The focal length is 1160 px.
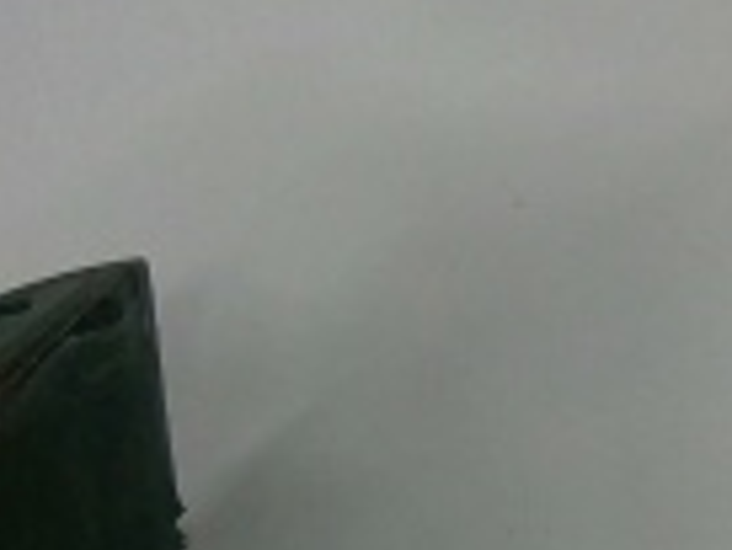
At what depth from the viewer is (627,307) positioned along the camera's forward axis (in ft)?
0.38

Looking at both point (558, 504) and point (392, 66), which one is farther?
point (392, 66)

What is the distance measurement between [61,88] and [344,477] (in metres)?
0.06

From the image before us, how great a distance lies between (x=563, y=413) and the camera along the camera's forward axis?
11.2cm

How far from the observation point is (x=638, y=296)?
11.7cm

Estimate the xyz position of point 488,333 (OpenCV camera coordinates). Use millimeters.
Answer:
(13, 6, 117)

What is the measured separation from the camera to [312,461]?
0.367 ft

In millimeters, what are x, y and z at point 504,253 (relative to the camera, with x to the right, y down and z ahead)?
(15, -2, 121)

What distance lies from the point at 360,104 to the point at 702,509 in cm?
5.8

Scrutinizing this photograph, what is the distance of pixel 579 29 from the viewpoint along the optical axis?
0.442ft

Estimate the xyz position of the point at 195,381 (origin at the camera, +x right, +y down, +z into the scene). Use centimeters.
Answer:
(-1.6, 1.0, 11.7)

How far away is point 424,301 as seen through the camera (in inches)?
4.69

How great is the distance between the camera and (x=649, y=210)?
0.12 meters

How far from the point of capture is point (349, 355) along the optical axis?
4.60 inches

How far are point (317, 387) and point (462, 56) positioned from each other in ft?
0.14

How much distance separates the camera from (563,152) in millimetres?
126

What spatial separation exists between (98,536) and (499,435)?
42mm

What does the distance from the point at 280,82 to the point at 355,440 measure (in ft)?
0.14
